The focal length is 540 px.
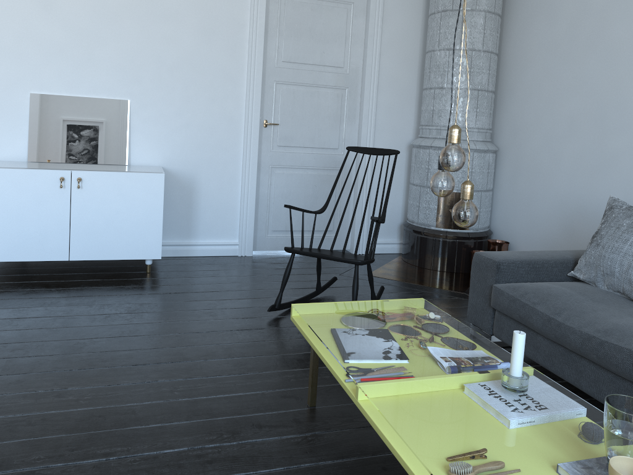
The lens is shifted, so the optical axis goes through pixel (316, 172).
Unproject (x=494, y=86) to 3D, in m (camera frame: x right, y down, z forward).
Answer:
(1.51, -0.73, 4.60)

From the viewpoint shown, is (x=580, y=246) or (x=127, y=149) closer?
(x=580, y=246)

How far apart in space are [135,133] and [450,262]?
8.96 feet

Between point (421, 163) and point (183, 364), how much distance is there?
2.76 meters

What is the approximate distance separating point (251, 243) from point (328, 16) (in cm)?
207

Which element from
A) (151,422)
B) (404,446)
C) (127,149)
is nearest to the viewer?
(404,446)

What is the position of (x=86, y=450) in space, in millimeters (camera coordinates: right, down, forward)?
(-763, 921, 1804)

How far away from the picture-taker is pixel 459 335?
10.3 m

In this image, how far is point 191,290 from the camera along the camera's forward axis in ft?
11.8

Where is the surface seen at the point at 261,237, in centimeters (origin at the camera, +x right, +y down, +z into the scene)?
(-47, 56, 472)

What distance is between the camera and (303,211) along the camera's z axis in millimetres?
3414

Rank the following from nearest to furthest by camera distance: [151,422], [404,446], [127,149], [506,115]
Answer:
[404,446], [151,422], [127,149], [506,115]

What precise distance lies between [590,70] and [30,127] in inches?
158

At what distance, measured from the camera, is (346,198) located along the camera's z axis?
493cm

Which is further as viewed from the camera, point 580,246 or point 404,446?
point 580,246

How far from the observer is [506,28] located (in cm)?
465

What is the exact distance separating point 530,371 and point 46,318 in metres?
9.45

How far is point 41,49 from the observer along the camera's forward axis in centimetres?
400

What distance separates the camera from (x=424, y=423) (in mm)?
9636

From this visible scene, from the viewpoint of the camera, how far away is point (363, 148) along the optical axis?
12.4 ft

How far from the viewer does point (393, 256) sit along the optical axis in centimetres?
491

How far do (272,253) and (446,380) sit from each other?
6630mm

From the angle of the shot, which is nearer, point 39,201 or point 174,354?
point 174,354
